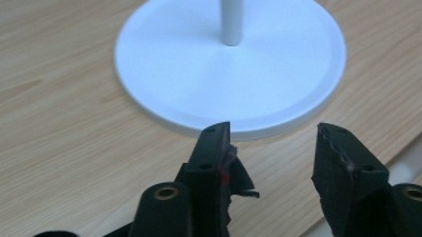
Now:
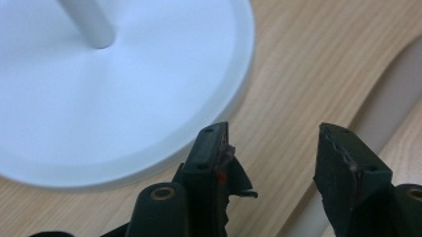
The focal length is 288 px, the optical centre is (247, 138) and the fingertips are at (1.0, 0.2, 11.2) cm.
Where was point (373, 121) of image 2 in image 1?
out of view
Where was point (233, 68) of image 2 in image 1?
[324, 82]
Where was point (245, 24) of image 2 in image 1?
[339, 56]
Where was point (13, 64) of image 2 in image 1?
[166, 39]
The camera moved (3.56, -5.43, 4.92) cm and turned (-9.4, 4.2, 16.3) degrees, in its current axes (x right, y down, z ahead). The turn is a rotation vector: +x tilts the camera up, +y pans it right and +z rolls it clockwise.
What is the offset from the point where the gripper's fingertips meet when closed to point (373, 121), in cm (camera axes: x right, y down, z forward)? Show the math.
Match in image 1: out of view, so can't triangulate
Estimated depth ≈ 17.4 cm
Right of the camera = (x - centre x) × depth / focal length = (373 - 247) × 17.4 / 288 = 7.6 cm
Down from the camera = (y - centre y) × depth / focal length = (121 - 138) × 17.4 / 288 = -1.0 cm
Offset = (right, down, depth) - fingertips = (7.6, -1.0, 17.4) - (1.0, 0.2, 11.2) = (6.6, -1.2, 6.2) cm
If I closed now, would that point be between the fingertips? no
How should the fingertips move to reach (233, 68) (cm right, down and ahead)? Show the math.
Match in image 1: (324, 82)
Lens distortion: small
With the camera's turn undone = (324, 82) rotated by (9.4, -4.2, -16.3) degrees = (279, 15)
Shift in y = 15 - 68 = -53 px
Pixels from centre = 15 - 138 = -123 px
Depth = (focal length × move down - pixels from centre × move ahead) / shift = (288 × (-5.43) - (-123) × 4.92) / (-53) = (-1563.84 - (-605.16)) / (-53) = -958.68 / (-53) = 18.1 cm
Right of the camera = (x - centre x) × depth / focal length = (233 - 247) × 18.1 / 288 = -0.9 cm
Down from the camera = (y - centre y) × depth / focal length = (68 - 138) × 18.1 / 288 = -4.4 cm
Offset = (right, down, depth) - fingertips = (-0.9, -4.4, 18.1) - (1.0, 0.2, 11.2) = (-1.9, -4.6, 6.9) cm
If I closed now, would that point be between the fingertips? no
